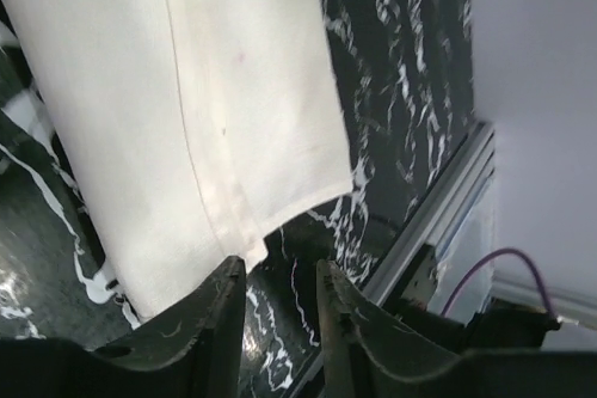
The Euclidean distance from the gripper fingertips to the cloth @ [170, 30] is 12.2 centimetres.
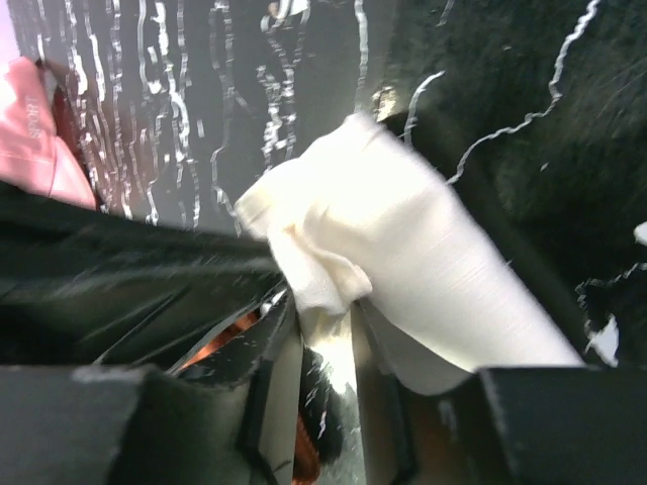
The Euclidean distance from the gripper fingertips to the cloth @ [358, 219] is 3.9 centimetres.
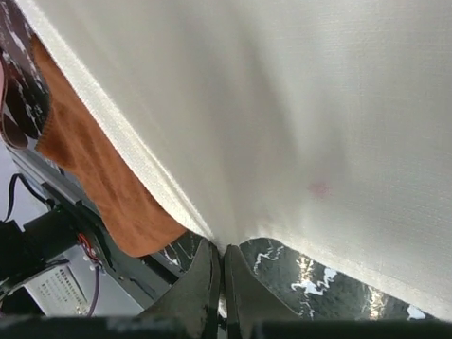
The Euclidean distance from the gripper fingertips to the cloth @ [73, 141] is 19.8 centimetres.
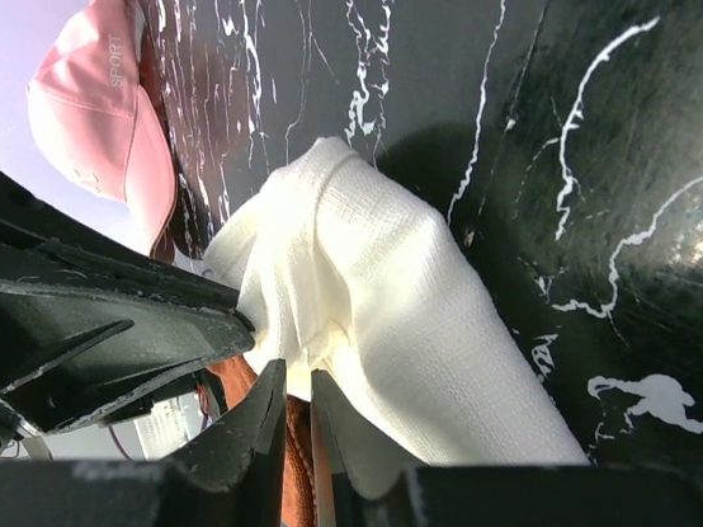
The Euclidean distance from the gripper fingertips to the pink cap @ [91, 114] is 42.0 centimetres.
